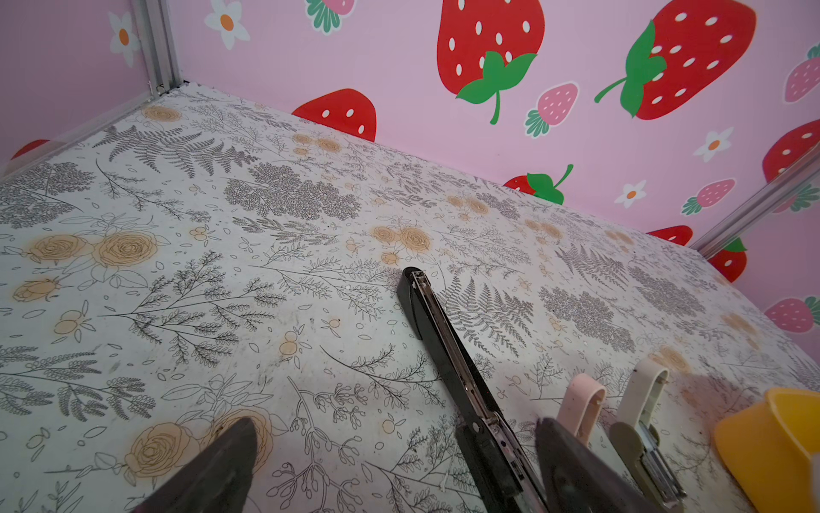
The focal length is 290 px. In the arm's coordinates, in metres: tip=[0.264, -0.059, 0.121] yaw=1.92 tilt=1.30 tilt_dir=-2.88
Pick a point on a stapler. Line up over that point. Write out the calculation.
Stapler: at (446, 355)
Going straight down, the gripper lands at: (338, 508)
Offset right in the picture ≈ 0.069 m
Offset up in the picture ≈ 0.091 m
Picture right, in the arm's axes = (cos(yaw), sin(yaw)) = (cos(1.92), sin(1.92)) = (-0.342, 0.940)
Picture up, in the arm's axes = (-sin(yaw), cos(yaw)) = (-0.940, -0.342)
Move = offset right × picture right + offset up × picture up = 0.069 × (-0.342, 0.940) + 0.091 × (-0.940, -0.342) = (-0.109, 0.034) m
New position = tip + move = (0.264, -0.059) + (-0.109, 0.034) = (0.155, -0.025) m
Length of the move = √((-0.109)² + 0.034²) = 0.114 m
Lined up already (within 0.02 m)? 0.114 ≥ 0.02, so no
